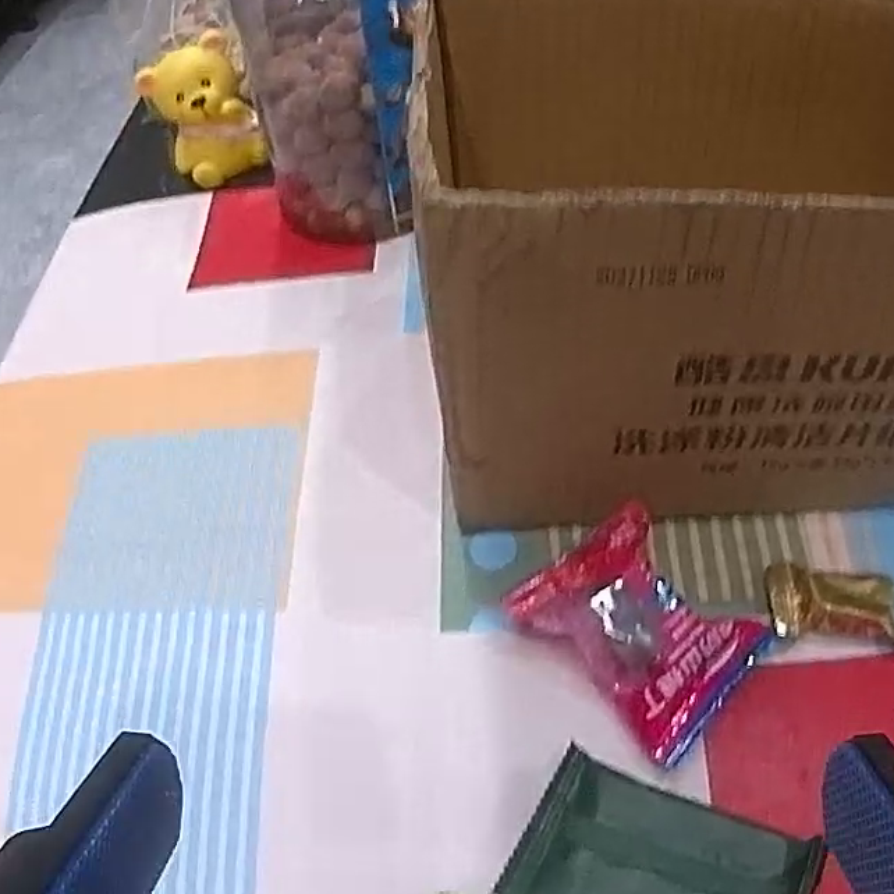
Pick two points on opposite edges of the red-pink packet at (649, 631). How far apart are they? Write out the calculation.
Real span ≈ 6.9 cm
Edge pixels: (568, 553), (720, 700)
Apparent span = √((720 - 568)² + (700 - 553)²) = 211 px
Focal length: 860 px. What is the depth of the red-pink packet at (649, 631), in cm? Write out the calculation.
Depth = focal length · real span / apparent span = 860 · 6.9 / 211 = 28.1 cm
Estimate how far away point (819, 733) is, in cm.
26.9
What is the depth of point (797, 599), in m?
0.284
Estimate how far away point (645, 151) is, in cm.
33.5
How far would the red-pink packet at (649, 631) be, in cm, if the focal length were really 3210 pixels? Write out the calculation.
Depth = focal length · real span / apparent span = 3210 · 6.9 / 211 = 105.0 cm
